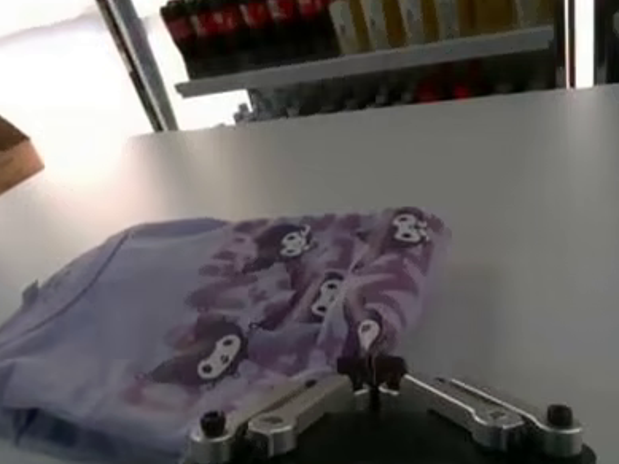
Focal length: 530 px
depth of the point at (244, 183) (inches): 20.8
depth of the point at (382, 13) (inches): 41.7
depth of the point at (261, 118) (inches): 55.0
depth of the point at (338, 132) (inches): 22.4
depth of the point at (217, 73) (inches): 51.8
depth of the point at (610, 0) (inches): 32.8
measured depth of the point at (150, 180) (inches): 24.1
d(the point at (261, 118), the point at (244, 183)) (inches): 35.6
